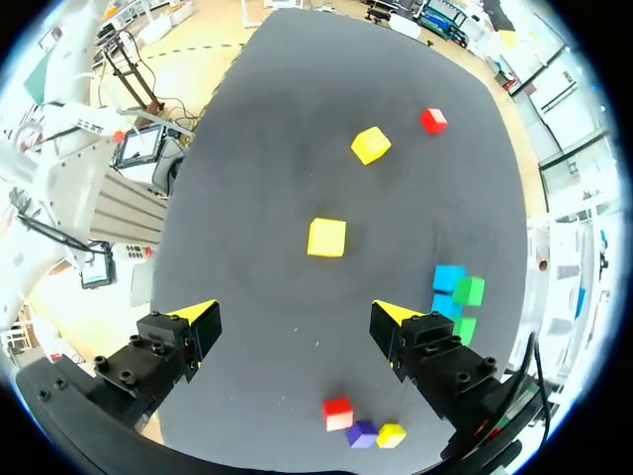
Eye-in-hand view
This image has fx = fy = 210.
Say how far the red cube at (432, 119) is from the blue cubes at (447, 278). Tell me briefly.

Around 22.7 cm.

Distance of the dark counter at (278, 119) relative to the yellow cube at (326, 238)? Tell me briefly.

~16.2 cm

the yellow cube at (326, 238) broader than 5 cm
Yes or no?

no

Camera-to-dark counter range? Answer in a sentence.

The camera is 23.3 cm from the dark counter.

